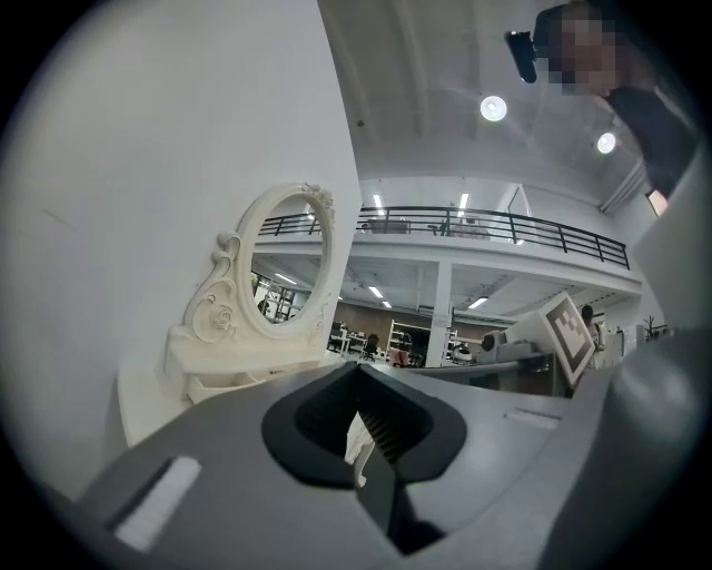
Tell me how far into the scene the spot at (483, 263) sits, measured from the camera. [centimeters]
255.2 cm

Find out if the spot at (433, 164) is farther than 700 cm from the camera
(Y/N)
N

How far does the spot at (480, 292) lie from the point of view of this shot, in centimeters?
381.7 cm

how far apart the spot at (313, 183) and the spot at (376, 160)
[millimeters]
4553 mm

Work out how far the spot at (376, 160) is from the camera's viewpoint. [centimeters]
402.0 cm

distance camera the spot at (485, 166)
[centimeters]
309.1 cm

